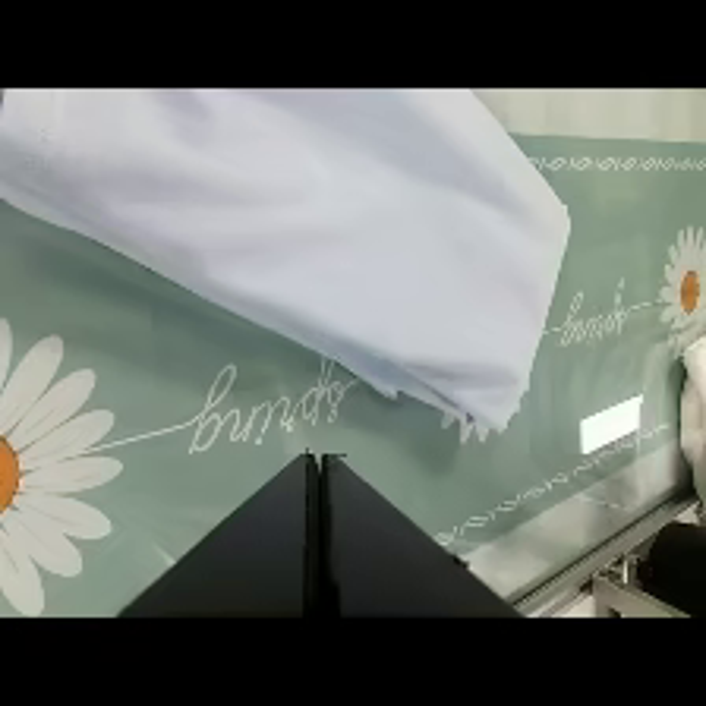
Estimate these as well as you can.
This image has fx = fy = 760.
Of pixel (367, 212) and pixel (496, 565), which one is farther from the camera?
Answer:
pixel (496, 565)
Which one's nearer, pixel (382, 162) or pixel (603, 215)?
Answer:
pixel (382, 162)
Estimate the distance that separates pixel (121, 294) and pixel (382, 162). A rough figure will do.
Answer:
6 inches
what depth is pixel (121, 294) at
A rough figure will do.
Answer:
12 inches
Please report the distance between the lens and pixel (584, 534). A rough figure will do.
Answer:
23 inches
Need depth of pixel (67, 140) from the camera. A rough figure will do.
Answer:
11 inches
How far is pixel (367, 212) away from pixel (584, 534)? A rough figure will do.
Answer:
13 inches
